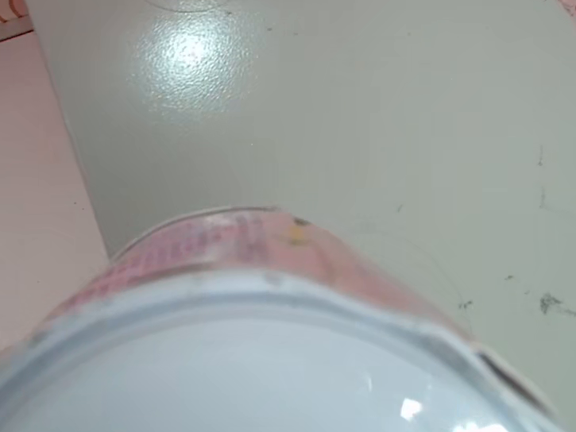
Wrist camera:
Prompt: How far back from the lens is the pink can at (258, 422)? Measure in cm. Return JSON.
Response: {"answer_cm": 7.1}

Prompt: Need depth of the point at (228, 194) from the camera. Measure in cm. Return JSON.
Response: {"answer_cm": 18.8}

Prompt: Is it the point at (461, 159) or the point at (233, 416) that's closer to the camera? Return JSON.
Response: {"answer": "point at (233, 416)"}

